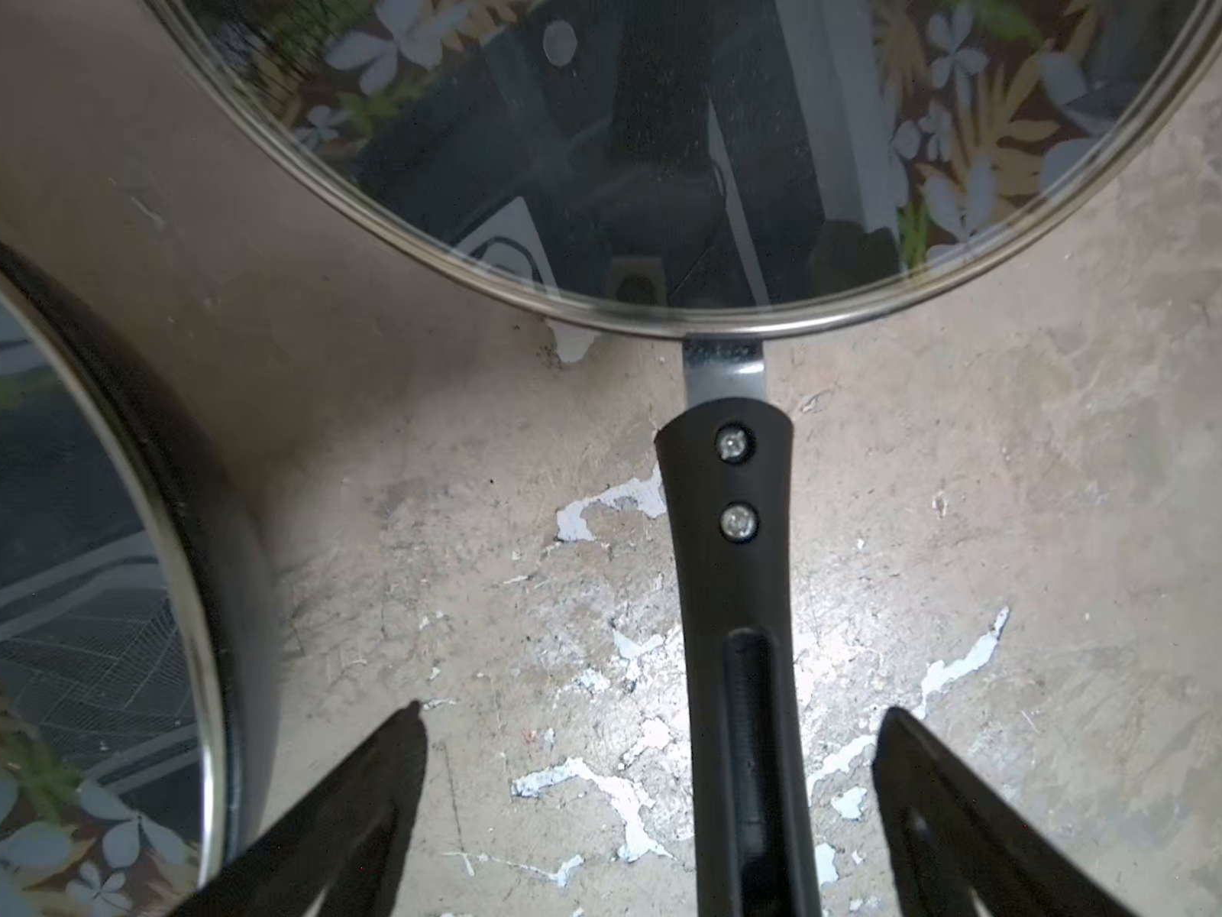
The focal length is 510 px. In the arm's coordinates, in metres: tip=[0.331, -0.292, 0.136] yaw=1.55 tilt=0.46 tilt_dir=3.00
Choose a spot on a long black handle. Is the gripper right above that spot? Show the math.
Long black handle: pixel (750, 807)
Where the gripper would land: (640, 574)
Gap right in the image: about 0.023 m
Gap up in the image: about -0.028 m
Image right, in the arm's axes = (cos(yaw), sin(yaw)) = (cos(1.55), sin(1.55)) = (0.021, 1.000)
Image up, in the arm's axes = (-sin(yaw), cos(yaw)) = (-1.000, 0.021)
Move = gap right * image right + gap up * image up = 0.023 * (0.021, 1.000) + (-0.028) * (-1.000, 0.021) = (0.028, 0.022) m
Target = tip + move = (0.331, -0.292) + (0.028, 0.022) = (0.359, -0.270) m
Length of the move = sqrt(0.028^2 + 0.022^2) = 0.036 m
Lined up (within 0.02 m)? 0.036 >= 0.02, so no
